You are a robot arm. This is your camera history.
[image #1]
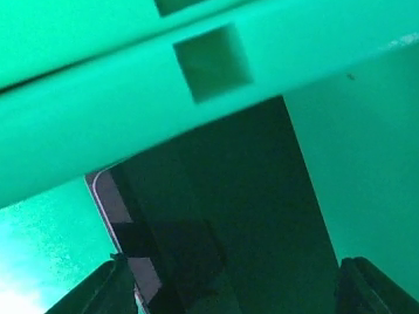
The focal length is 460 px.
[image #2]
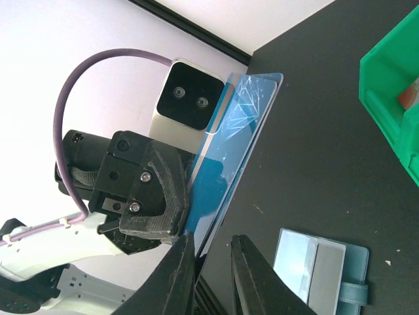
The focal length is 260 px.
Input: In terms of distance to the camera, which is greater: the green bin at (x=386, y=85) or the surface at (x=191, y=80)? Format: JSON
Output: {"answer": "green bin at (x=386, y=85)"}
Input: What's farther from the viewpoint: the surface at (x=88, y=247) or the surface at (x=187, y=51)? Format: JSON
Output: {"answer": "surface at (x=187, y=51)"}
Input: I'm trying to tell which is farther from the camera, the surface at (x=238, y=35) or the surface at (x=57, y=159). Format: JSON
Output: {"answer": "surface at (x=238, y=35)"}
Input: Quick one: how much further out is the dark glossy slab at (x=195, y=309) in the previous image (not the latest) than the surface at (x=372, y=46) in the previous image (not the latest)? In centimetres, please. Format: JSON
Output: {"answer_cm": 6.6}
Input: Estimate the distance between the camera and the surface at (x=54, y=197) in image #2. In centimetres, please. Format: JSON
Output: {"answer_cm": 75.0}
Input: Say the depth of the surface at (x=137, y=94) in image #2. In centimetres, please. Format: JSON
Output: {"answer_cm": 81.1}
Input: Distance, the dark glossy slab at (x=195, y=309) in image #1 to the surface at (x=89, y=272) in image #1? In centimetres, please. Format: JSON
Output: {"answer_cm": 3.3}
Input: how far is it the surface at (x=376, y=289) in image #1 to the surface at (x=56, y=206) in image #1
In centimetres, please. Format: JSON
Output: {"answer_cm": 8.5}
